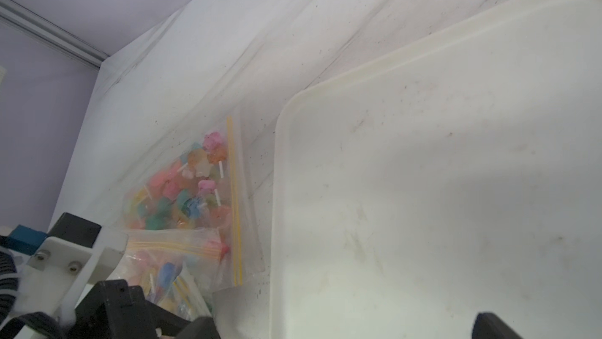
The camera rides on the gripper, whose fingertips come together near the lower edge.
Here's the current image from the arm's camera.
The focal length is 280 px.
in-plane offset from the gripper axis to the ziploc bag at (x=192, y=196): left 17 cm and down 8 cm
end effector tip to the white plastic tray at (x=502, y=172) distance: 15 cm
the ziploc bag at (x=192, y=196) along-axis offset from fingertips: 21 cm
